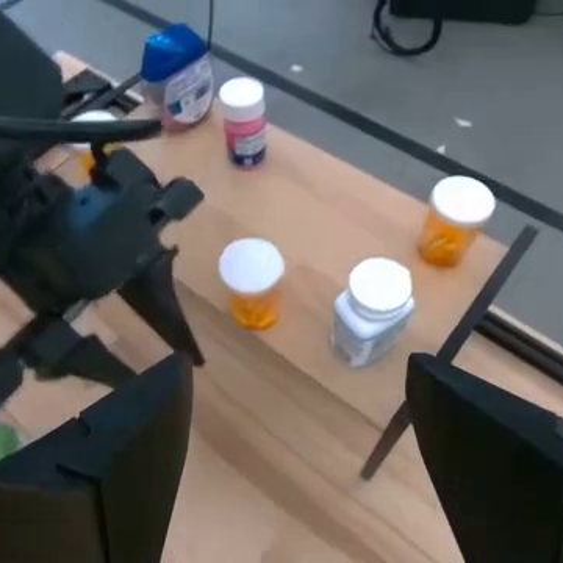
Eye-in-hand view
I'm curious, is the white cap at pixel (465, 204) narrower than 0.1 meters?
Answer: yes
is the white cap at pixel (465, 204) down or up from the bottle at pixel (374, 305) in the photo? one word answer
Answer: up
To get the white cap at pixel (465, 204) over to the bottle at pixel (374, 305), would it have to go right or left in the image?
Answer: left
